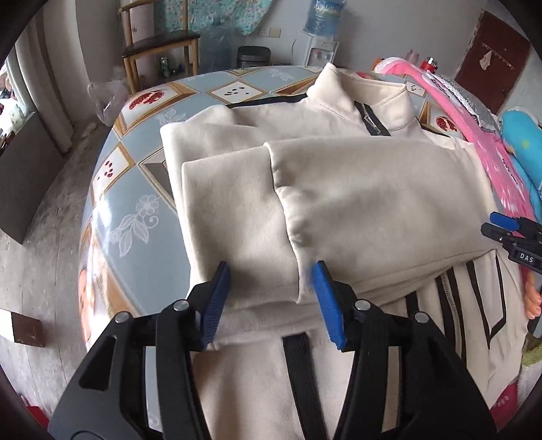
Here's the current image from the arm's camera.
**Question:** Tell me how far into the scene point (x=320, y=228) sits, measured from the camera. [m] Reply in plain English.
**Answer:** Point (x=320, y=228) sits 0.13 meters from the camera.

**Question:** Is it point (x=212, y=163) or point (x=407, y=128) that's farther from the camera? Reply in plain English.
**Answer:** In terms of distance to the camera, between point (x=212, y=163) and point (x=407, y=128) the larger belongs to point (x=407, y=128).

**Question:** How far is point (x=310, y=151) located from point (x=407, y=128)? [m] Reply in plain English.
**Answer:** The distance separating point (x=310, y=151) and point (x=407, y=128) is roughly 0.23 meters.

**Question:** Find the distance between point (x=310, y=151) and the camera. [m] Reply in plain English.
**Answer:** The camera sees point (x=310, y=151) at a depth of 0.17 meters.

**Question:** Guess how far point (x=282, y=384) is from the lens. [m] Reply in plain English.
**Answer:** Point (x=282, y=384) appears at a camera distance of 0.10 meters.

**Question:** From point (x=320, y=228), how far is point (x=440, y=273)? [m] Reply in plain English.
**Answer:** The estimated distance from point (x=440, y=273) to point (x=320, y=228) is 0.15 meters.

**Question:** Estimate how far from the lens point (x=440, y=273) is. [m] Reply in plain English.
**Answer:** The estimated depth of point (x=440, y=273) from the camera is 0.15 meters.

